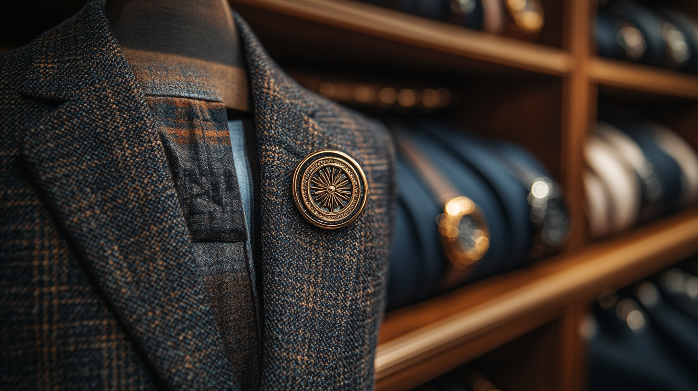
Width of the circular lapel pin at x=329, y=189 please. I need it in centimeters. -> 3.4 centimeters
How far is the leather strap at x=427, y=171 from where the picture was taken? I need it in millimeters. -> 323 millimeters
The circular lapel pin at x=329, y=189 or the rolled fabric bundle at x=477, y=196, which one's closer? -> The circular lapel pin
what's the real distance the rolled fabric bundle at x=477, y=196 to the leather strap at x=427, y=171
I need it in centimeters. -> 4.1 centimeters
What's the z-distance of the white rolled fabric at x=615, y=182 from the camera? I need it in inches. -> 16.9 inches
